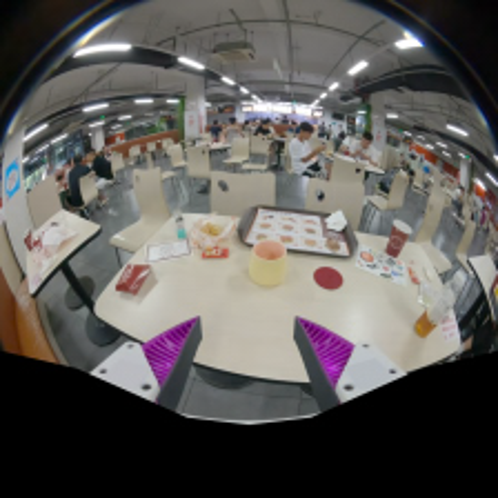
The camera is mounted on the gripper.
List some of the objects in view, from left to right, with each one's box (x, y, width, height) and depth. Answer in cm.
- beige chair: [109, 167, 62, 93], 127.0 cm
- red fries box: [116, 265, 35, 31], 46.8 cm
- beige chair: [169, 145, 18, 26], 327.2 cm
- beige chair: [187, 145, 24, 35], 215.0 cm
- red sauce packet: [202, 247, 27, 11], 61.4 cm
- beige chair: [211, 171, 65, 45], 101.6 cm
- beige chair: [222, 138, 27, 31], 344.7 cm
- brown serving tray: [238, 205, 120, 53], 72.6 cm
- yellow cup: [249, 240, 38, 47], 46.1 cm
- beige chair: [305, 178, 60, 53], 93.7 cm
- dark red round coaster: [313, 267, 29, 22], 52.1 cm
- crumpled white napkin: [325, 211, 22, 20], 73.2 cm
- beige chair: [365, 171, 44, 58], 166.5 cm
- red paper cup: [387, 220, 24, 38], 52.4 cm

